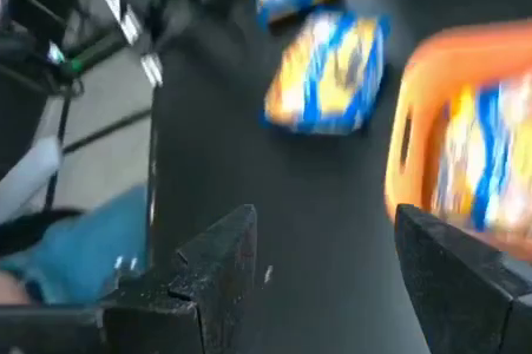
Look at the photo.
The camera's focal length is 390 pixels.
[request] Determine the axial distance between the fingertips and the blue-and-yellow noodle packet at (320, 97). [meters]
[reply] 0.270 meters.
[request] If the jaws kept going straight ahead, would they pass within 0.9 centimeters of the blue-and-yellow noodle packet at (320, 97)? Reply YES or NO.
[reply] NO.
